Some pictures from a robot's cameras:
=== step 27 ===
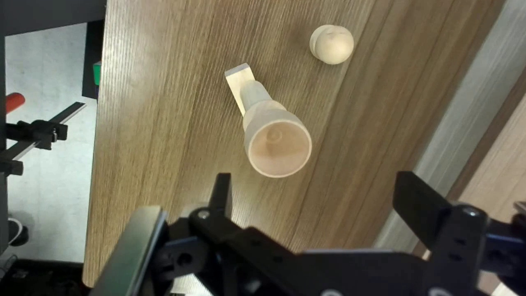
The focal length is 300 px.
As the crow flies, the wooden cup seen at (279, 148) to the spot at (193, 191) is twenty-three centimetres.
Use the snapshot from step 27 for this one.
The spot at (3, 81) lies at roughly thirty-two centimetres from the camera.
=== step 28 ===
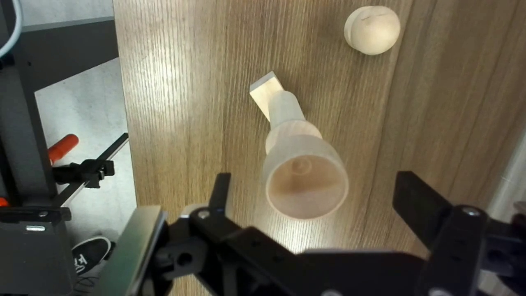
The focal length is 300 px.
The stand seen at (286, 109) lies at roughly twenty-six centimetres from the camera.
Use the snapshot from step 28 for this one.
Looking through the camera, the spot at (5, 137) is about thirty-two centimetres away.
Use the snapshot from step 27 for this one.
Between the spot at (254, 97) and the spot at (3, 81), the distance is twenty-seven centimetres.
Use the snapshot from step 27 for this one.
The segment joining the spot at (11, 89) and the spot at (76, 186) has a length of thirty-eight centimetres.
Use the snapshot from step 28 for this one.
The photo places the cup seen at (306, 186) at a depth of nineteen centimetres.
